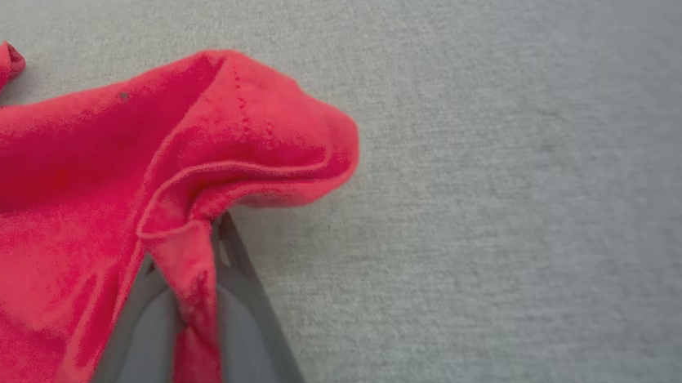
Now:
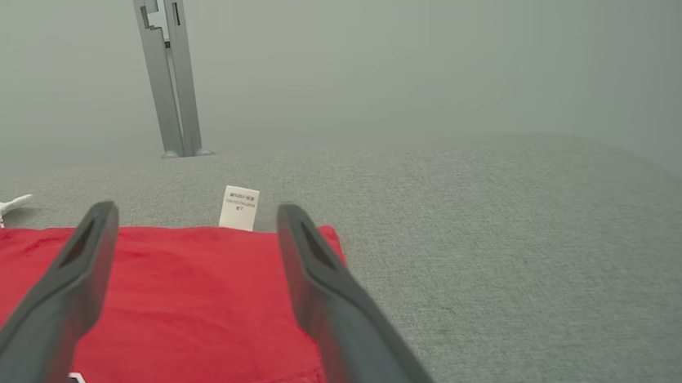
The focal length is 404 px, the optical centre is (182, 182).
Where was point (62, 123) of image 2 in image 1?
out of view
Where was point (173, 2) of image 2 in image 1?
out of view
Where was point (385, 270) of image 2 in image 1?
[447, 67]
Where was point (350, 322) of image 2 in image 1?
on the gripper
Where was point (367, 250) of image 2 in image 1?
[417, 42]
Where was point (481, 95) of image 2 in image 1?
out of view
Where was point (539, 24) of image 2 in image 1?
out of view
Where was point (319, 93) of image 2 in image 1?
out of view
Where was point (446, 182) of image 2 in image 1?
out of view
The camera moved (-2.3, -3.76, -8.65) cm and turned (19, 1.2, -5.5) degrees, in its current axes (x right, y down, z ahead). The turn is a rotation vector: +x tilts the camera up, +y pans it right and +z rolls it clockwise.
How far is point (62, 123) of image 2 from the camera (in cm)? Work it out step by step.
Match in image 1: out of view, so can't triangulate
Depth ~ 78.8 cm
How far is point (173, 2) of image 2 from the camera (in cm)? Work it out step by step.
Match in image 1: out of view, so can't triangulate
Depth ~ 65.0 cm
